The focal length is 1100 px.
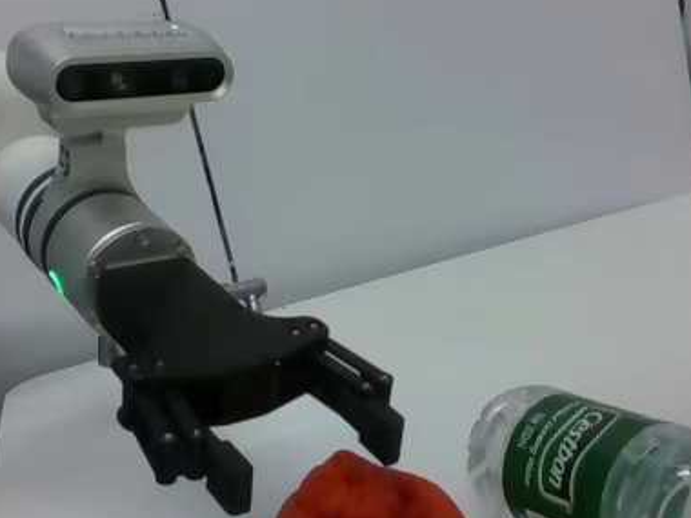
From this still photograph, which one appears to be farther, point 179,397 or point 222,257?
point 222,257

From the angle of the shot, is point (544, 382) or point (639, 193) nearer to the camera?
point (544, 382)

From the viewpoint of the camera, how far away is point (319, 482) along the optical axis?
42.8 centimetres

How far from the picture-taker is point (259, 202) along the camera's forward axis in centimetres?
89.1

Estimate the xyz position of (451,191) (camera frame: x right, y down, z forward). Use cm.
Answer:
(8.8, -5.6, 91.4)

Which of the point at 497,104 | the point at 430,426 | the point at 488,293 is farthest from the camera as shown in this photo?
the point at 497,104

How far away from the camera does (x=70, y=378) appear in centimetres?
81.4

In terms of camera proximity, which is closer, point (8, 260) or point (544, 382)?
point (544, 382)

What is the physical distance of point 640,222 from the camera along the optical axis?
887mm

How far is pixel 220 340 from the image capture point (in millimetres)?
444

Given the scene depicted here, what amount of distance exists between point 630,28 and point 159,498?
0.554 m

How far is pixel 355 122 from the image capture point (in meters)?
0.887

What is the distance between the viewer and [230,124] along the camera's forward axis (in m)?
0.870

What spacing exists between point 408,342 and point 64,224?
30.0cm

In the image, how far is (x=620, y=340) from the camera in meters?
0.664

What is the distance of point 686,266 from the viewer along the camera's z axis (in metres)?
0.768

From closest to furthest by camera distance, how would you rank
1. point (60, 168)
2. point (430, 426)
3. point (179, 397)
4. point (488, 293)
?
point (179, 397) < point (60, 168) < point (430, 426) < point (488, 293)

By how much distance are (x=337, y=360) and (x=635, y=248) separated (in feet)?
1.430

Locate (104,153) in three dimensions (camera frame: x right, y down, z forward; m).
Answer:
(-0.113, -0.049, 0.512)

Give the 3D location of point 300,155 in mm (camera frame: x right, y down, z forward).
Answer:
(-36, -84, 886)

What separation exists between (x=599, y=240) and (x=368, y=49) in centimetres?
23.6

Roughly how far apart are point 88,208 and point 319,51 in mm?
403

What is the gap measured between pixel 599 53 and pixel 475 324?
29.0 centimetres
